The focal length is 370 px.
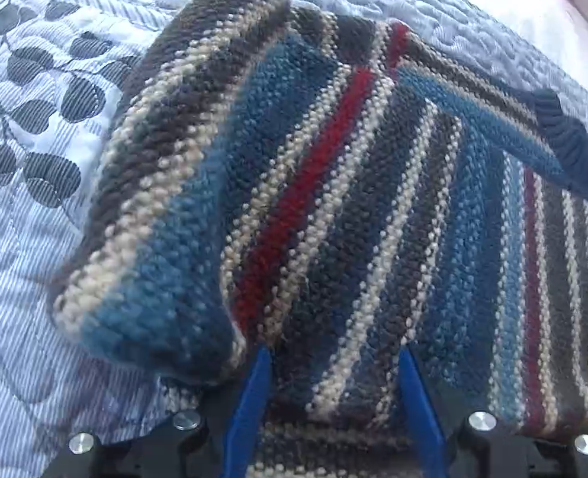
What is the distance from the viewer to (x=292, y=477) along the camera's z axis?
0.097 metres

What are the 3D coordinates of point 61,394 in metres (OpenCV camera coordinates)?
(-0.079, 0.049, 0.095)

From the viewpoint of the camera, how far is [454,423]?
0.235 feet

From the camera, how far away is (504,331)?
122 mm

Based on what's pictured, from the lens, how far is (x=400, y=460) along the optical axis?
0.104 m

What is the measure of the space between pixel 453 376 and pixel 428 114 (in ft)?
0.381

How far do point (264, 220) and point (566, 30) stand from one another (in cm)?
49.0

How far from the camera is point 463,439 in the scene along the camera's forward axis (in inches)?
2.63

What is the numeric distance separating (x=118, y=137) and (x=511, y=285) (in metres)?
0.152

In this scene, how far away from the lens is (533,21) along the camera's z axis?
273mm

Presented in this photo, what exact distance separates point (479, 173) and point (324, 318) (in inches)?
4.07

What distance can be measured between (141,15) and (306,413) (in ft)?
0.643

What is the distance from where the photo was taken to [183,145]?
3.63 inches

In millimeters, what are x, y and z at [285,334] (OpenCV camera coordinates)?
(-3, 29, 107)

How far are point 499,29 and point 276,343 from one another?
303 mm

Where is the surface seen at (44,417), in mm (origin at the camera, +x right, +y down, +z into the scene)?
(-84, 55, 88)

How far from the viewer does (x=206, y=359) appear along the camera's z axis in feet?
0.267

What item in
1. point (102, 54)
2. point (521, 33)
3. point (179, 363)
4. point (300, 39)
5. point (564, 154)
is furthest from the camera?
point (521, 33)

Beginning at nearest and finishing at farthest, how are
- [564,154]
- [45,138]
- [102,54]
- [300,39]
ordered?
[45,138]
[102,54]
[300,39]
[564,154]

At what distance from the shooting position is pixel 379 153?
0.138 metres

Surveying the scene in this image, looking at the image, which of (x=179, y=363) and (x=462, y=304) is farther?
(x=462, y=304)

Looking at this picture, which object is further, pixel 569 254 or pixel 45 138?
pixel 569 254
